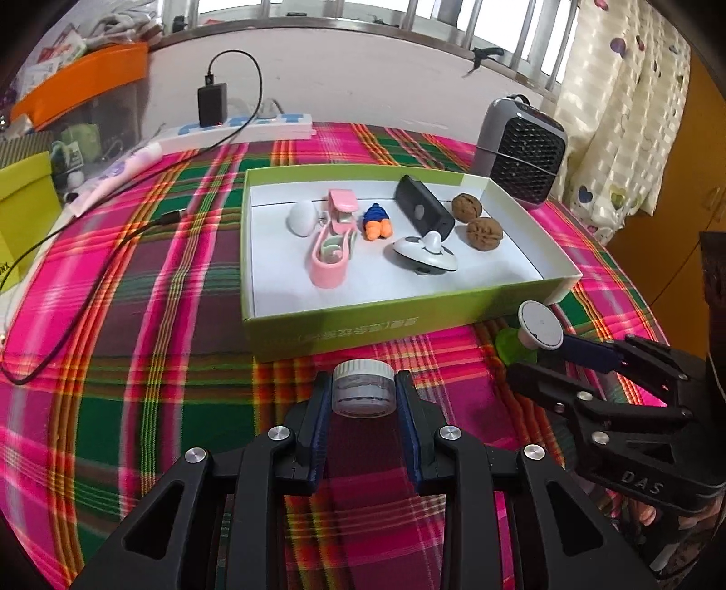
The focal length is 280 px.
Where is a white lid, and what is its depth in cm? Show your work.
Location: (364, 367)
Edges: (334, 370), (393, 370)
Size in the image = 393 - 334 = 59 px
True size: about 2.5 cm
Distance from the camera = focal length * true size / size in the image = 280 * 2.5 / 59 = 11.9 cm
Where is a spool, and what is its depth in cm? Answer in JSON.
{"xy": [538, 327], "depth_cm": 13.2}
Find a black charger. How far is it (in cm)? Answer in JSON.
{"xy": [213, 107], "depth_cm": 27.7}
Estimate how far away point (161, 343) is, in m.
0.12
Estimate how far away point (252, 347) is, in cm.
11.5
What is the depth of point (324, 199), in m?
0.22
